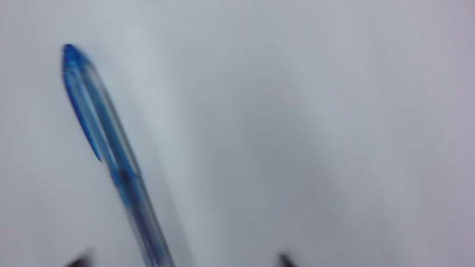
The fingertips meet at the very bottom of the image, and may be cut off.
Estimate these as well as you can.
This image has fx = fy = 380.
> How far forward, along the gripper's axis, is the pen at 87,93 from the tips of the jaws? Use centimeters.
9.7
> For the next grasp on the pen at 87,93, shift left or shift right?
left
